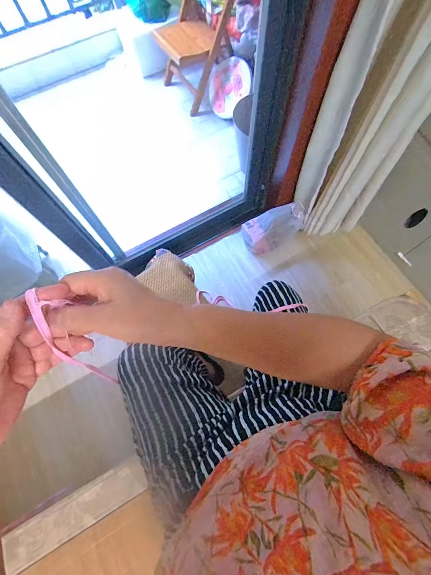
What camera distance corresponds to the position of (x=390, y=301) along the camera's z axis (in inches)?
24.24

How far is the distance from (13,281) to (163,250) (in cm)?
63.2

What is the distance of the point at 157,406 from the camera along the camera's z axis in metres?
0.487

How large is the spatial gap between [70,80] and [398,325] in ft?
7.693

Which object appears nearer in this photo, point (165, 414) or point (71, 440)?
point (165, 414)

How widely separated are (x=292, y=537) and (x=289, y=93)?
0.923 m

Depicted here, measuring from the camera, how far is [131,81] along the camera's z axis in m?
1.788

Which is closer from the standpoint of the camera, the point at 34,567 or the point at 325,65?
the point at 34,567

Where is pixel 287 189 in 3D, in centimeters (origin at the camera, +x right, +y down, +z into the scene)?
(26.8, -36.2, 100.0)

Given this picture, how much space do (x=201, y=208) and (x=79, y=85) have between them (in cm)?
117.9

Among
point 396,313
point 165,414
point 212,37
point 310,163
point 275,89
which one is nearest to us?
point 165,414

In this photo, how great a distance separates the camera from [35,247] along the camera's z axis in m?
1.172

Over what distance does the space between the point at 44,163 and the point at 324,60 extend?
72.5 cm

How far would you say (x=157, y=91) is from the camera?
5.604 ft

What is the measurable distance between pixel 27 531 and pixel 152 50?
2.144 m

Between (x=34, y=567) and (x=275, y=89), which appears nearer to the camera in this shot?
(x=34, y=567)

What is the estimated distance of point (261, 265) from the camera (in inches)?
43.88

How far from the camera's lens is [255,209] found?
45.23 inches

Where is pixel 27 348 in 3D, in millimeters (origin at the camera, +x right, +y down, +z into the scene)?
(-176, 57, 254)

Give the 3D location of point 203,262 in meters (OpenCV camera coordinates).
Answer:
(-0.052, -0.105, 1.137)

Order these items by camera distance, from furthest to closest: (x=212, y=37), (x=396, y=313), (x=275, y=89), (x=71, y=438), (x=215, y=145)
(x=215, y=145), (x=212, y=37), (x=71, y=438), (x=275, y=89), (x=396, y=313)

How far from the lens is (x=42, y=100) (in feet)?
6.027

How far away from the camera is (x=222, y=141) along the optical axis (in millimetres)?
1619
